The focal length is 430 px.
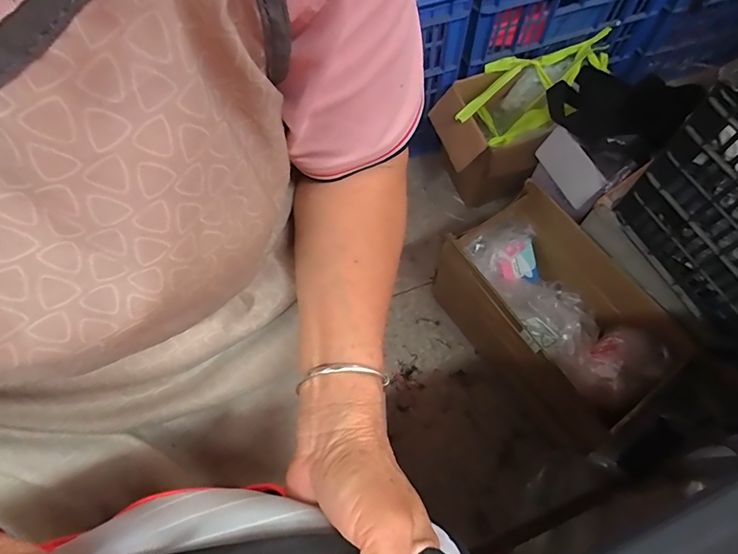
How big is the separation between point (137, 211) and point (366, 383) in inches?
5.77

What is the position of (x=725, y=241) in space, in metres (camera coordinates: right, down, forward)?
(0.478, -0.048, 0.535)

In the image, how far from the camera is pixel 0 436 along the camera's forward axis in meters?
0.327

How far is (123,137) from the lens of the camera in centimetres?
16.0

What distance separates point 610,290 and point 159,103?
88.9cm

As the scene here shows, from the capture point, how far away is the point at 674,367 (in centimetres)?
73.2

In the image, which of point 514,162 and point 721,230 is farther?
point 514,162

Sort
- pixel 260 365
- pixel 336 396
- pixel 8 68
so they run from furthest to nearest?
pixel 260 365
pixel 336 396
pixel 8 68

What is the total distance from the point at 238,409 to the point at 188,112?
0.254 m

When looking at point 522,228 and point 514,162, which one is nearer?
point 522,228

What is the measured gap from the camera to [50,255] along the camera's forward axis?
0.185m

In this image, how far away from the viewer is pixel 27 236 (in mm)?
179

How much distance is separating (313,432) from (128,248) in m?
0.133

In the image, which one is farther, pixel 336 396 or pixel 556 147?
pixel 556 147

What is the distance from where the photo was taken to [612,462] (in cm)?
69.9

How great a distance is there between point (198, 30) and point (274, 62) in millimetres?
31

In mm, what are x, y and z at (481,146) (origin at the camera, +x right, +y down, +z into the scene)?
(266, -306, 994)

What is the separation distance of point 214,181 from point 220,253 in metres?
0.042

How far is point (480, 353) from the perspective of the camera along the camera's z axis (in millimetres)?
1058

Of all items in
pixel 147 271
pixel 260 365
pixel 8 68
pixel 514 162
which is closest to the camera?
pixel 8 68

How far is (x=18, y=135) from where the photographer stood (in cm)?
14.6

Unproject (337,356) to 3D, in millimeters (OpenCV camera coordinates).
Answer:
(-18, 48, 266)

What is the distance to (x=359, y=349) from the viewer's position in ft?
0.869
